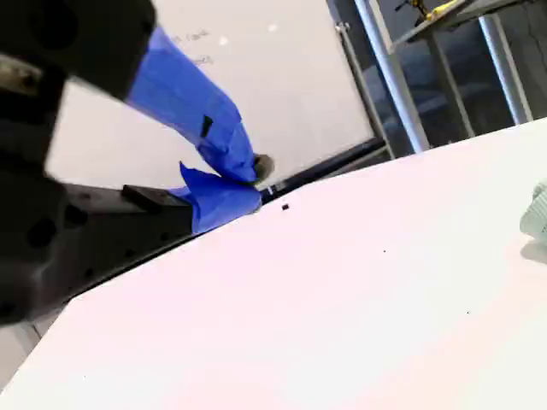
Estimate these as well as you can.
Give me the range from the camera to the spot at pixel [486, 382]. Tell me briefly. Maybe 9.2 cm.
Give me the range from the camera to the spot at pixel [520, 327]. Tell me briefly. Maybe 10.4 cm.
Give me the range from the camera to the spot at pixel [496, 358]. Tell me briefly. Maybe 9.7 cm.
Give me the range from the camera to the spot at pixel [528, 317]. Tell me briefly. Maybe 10.6 cm.
